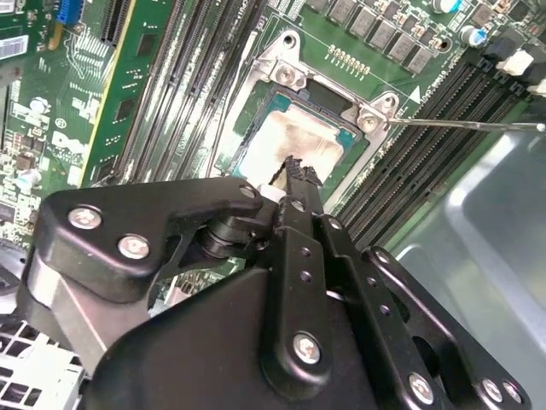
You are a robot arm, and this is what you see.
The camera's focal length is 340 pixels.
Find the depth of point column 370, row 299. Give it in m. Return JSON.
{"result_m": 0.09}
What distance is point column 416, row 223 from the camera at? Give it in m. Return JSON.
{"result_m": 0.20}
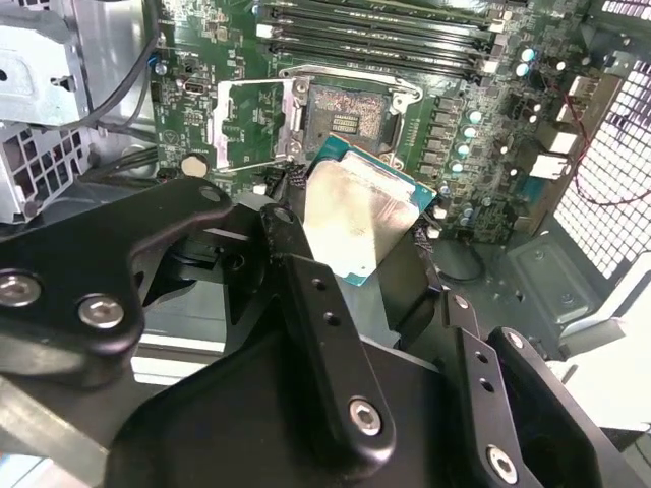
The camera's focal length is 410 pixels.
Find the depth of point column 461, row 373. Give it in m. Return JSON.
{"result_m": 0.08}
What distance is point column 242, row 235 from the camera at? Give it in m. Return JSON.
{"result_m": 0.11}
